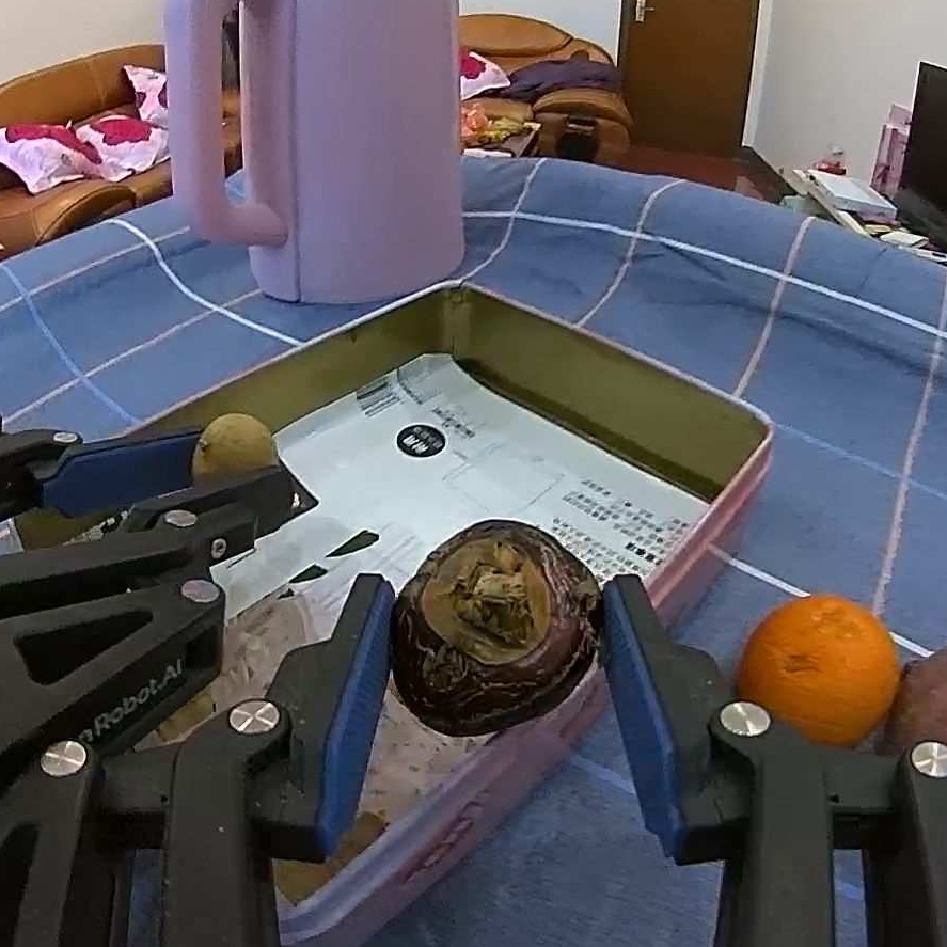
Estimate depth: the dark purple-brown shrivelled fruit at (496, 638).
104 millimeters.
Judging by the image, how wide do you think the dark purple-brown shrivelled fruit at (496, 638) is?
35 millimeters.
